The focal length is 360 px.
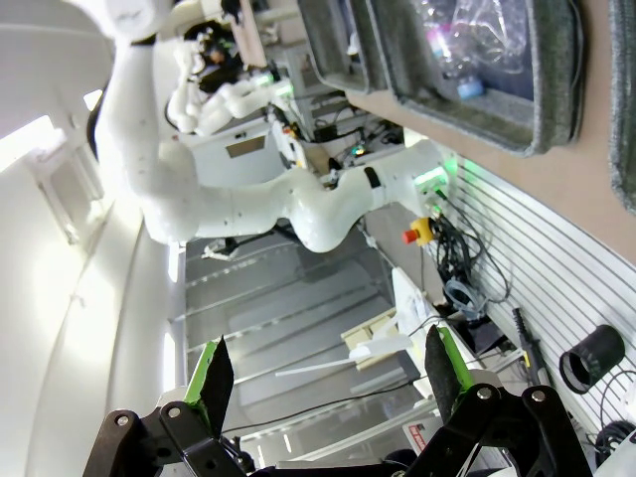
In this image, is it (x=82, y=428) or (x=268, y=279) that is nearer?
(x=82, y=428)

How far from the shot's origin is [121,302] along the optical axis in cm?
273.9

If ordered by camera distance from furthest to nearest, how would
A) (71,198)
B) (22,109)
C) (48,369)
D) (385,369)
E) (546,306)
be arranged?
(385,369) → (71,198) → (22,109) → (48,369) → (546,306)

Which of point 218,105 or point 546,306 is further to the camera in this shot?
point 218,105

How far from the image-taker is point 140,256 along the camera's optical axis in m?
3.537

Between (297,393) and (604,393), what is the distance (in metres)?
3.300

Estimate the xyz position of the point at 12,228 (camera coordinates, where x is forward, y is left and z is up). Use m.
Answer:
(1.630, 1.824, 0.119)

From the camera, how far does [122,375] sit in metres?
2.302

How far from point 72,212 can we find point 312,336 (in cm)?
265.5

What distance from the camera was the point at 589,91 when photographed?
0.797 ft

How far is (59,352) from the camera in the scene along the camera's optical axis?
1701mm

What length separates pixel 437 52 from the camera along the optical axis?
1.254 ft

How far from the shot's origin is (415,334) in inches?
42.03

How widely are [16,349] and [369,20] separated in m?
2.043

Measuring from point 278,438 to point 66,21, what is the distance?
17.125 feet

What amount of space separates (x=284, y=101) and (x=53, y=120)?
212.4cm

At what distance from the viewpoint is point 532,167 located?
37.3cm

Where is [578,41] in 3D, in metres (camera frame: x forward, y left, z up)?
(0.219, -0.232, 0.182)

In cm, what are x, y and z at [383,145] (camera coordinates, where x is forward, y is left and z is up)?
(257.2, -49.7, 75.4)

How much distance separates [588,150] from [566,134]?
34 millimetres

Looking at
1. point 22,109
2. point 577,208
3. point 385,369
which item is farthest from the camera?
point 385,369

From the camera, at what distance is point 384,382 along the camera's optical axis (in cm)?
343.8

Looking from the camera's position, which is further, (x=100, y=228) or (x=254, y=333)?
(x=254, y=333)
